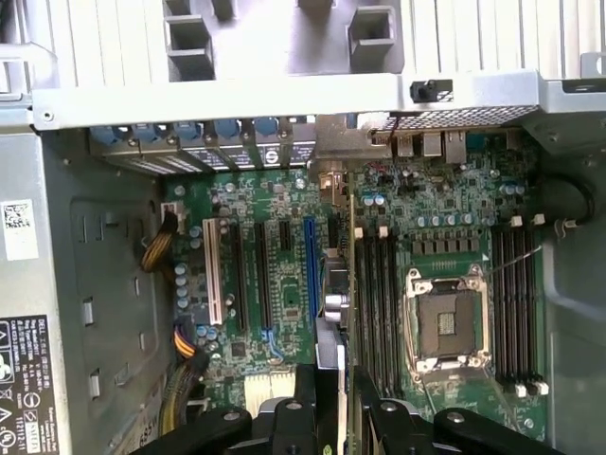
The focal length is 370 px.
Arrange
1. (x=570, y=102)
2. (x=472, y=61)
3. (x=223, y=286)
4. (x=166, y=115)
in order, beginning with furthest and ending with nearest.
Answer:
(x=472, y=61) → (x=223, y=286) → (x=570, y=102) → (x=166, y=115)

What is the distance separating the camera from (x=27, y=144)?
15.8 centimetres

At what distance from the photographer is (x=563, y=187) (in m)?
0.297

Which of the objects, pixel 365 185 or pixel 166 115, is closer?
pixel 166 115

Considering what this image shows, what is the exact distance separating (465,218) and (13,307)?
309mm

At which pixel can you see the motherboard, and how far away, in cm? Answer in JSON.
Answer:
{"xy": [436, 190], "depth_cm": 32.0}

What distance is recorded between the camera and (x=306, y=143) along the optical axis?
0.685ft

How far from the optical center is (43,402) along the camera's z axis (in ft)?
0.539

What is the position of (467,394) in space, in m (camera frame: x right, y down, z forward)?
(0.146, 0.144, 0.327)

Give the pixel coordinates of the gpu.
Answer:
(332, 313)

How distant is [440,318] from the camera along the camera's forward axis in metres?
0.324

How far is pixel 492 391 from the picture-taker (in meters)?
0.327

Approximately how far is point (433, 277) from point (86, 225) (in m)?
0.264

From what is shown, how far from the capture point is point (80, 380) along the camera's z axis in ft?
0.583

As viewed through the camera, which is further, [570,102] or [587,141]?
[587,141]

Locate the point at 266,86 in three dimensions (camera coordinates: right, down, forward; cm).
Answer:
(-1.5, -6.2, 15.9)

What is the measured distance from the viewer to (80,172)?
0.188 m

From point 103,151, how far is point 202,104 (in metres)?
0.076

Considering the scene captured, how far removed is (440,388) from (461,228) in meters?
0.141
